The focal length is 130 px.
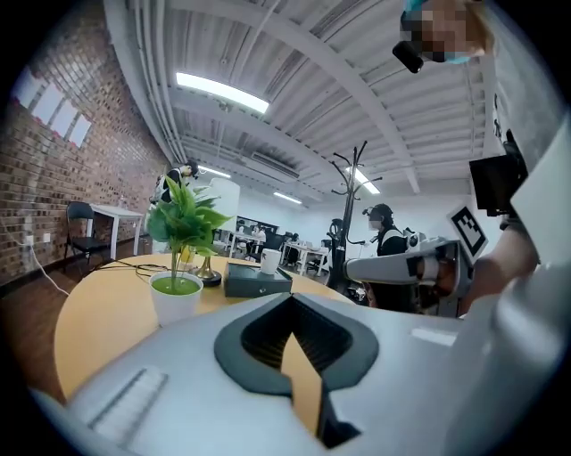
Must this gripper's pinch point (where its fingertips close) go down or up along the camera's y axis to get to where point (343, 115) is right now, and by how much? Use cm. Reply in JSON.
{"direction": "up", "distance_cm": 178.9}

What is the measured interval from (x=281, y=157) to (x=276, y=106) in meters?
1.564

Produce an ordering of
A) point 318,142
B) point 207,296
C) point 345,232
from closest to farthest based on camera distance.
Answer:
point 207,296 → point 345,232 → point 318,142

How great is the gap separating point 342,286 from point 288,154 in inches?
124.04

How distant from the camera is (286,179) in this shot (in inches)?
154.47

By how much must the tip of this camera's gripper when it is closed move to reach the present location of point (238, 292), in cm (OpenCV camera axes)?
(-16.3, 15.2, 27.3)

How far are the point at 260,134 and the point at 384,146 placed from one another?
2304 millimetres

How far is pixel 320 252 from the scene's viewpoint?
390.5 centimetres

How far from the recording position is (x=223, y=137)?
2.743m

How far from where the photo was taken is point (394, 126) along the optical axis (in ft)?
4.824

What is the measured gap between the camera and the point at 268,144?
2876 millimetres

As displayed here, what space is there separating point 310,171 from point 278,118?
192.8cm

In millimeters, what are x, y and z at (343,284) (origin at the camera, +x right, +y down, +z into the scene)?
(452, 486, 1041)

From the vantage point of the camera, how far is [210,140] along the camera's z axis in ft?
9.372

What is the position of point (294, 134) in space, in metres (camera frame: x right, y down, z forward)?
(0.119, -1.842, 2.386)

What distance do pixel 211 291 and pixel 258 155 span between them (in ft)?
10.803

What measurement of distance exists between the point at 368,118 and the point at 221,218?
252.4cm

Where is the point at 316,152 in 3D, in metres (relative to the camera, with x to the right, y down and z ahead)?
(0.626, -1.696, 2.851)

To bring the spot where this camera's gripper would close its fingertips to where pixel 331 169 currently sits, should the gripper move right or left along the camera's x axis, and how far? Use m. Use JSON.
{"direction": "right", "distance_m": 1.017}

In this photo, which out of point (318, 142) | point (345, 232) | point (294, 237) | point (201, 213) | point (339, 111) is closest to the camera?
point (201, 213)

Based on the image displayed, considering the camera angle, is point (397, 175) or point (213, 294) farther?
point (397, 175)

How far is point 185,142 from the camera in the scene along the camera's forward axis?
2.559 meters

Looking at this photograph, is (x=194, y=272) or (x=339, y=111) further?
(x=339, y=111)

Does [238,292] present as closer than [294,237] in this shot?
Yes

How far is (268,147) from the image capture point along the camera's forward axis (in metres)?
2.992

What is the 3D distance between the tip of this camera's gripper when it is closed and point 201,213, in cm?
18.2

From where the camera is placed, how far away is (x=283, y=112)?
189.0 cm
